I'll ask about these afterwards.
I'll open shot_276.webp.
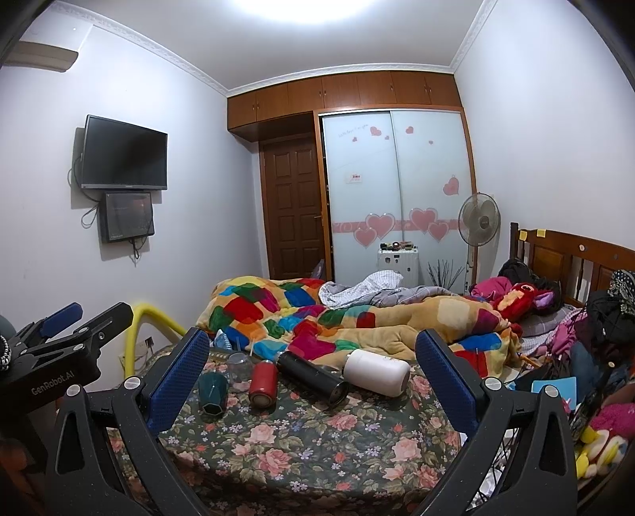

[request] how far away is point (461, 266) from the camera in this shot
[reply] 2.08 m.
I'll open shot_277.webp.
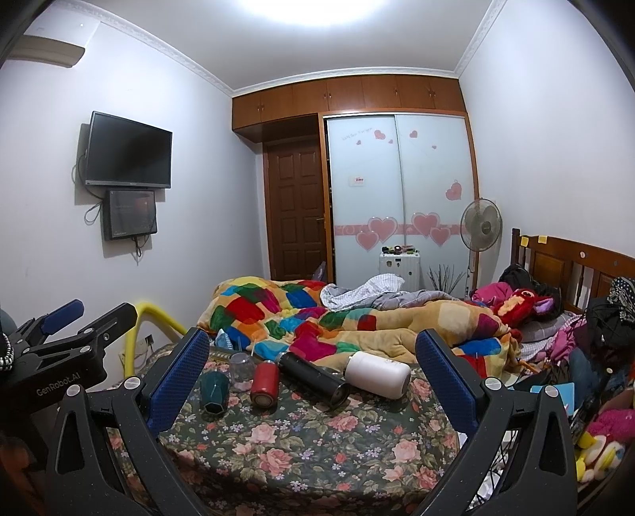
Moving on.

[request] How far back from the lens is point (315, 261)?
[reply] 3.08 m.
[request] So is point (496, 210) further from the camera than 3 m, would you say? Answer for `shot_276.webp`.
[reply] No.
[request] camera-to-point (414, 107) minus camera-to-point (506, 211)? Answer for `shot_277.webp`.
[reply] 0.47 m.
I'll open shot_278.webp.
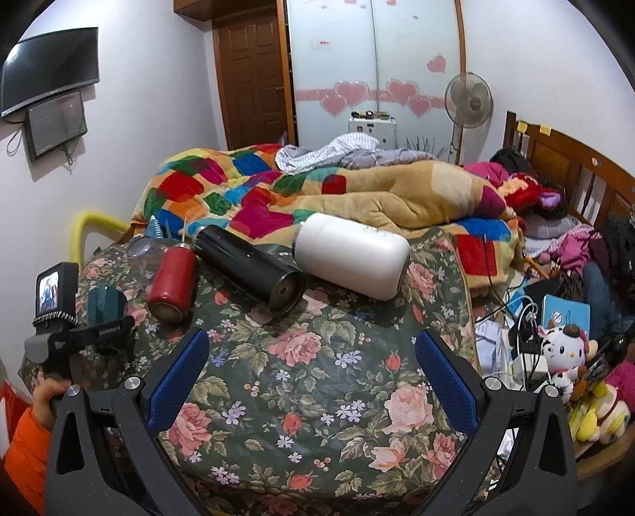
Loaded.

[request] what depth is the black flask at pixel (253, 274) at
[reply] 0.28 m.
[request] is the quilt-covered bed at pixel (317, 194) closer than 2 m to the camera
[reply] Yes.
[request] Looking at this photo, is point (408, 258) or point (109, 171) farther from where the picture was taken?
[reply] Point (109, 171).
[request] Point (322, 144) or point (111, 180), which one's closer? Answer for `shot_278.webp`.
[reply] Point (111, 180).
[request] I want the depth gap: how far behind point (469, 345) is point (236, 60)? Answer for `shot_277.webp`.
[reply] 0.94 m.
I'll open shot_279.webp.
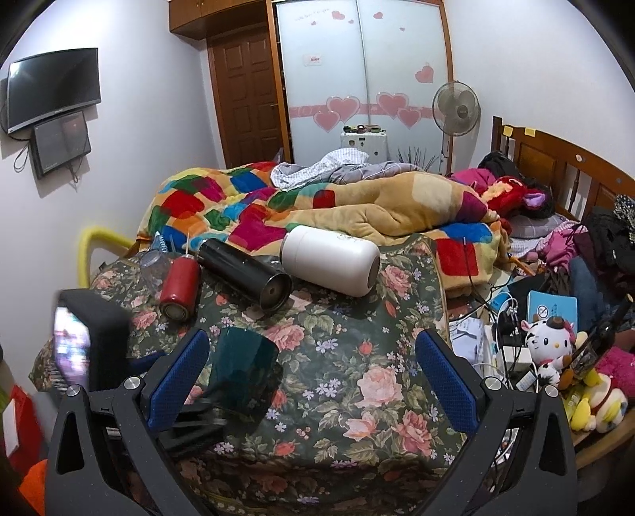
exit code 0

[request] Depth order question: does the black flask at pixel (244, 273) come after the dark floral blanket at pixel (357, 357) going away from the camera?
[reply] Yes.
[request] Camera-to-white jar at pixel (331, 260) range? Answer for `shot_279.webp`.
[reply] 0.33 m.
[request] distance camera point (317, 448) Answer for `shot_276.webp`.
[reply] 0.35 m.
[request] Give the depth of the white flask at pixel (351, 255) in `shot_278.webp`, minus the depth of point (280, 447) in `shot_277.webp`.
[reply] -0.08 m.
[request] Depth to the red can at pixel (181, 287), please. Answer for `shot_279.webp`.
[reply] 0.34 m.
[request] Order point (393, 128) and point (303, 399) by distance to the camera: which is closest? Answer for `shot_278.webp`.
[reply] Point (303, 399).
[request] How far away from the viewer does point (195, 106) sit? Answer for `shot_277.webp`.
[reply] 1.72 m.
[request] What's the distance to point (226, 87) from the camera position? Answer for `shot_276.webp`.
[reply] 2.12 m.
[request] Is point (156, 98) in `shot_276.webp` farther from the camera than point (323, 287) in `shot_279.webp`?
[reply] Yes.
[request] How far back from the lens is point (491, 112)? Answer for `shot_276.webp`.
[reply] 1.26 m.
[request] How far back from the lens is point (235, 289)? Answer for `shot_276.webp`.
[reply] 1.17 m.
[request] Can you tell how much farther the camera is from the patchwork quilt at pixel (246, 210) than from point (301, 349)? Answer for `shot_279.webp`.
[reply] 0.50 m.
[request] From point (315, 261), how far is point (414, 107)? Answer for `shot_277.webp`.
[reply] 2.14 m.
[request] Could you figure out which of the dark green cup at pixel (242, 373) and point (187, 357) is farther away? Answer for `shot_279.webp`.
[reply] The dark green cup at pixel (242, 373).
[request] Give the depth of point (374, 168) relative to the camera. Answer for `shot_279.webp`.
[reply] 0.80 m.
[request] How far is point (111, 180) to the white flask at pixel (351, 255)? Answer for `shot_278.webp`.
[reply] 1.64 m.
